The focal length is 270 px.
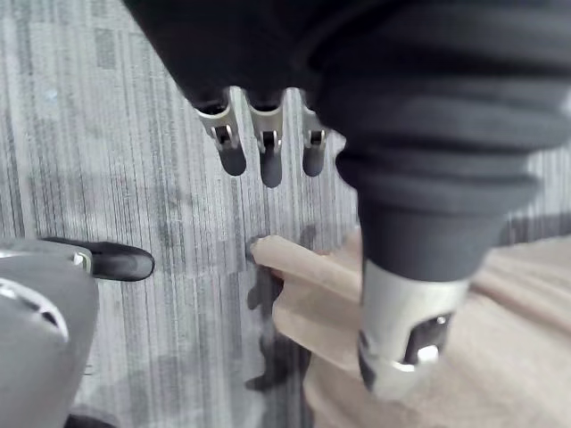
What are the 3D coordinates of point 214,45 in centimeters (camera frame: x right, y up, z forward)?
(-2.0, 4.5, 6.9)

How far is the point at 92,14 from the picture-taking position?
1.537ft

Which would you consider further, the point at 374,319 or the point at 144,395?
the point at 144,395

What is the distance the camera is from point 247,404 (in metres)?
0.625

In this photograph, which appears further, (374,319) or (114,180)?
(114,180)

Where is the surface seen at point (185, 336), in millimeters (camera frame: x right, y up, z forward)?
(-228, -243, 565)

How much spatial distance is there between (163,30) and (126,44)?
1.894 feet

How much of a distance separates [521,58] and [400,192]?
0.090 ft

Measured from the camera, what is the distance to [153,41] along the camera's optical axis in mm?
72

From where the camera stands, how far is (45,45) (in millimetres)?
448

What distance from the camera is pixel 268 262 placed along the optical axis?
0.509 m

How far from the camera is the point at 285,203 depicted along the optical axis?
63.0 cm

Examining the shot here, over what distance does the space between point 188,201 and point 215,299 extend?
21.9cm

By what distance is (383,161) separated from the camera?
2.20 inches

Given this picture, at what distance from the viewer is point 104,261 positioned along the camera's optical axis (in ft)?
1.629

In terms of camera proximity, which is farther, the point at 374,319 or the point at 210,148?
the point at 210,148

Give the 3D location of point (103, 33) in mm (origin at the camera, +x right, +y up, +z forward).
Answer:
(-340, 336, 477)

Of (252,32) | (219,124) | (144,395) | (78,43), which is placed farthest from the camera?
(144,395)

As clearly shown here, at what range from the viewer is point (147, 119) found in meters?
0.513

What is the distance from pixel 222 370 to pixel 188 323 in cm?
13.7

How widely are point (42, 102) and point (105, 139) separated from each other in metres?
0.107

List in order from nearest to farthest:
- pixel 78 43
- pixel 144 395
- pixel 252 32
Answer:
1. pixel 252 32
2. pixel 78 43
3. pixel 144 395

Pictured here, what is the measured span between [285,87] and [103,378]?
655 millimetres
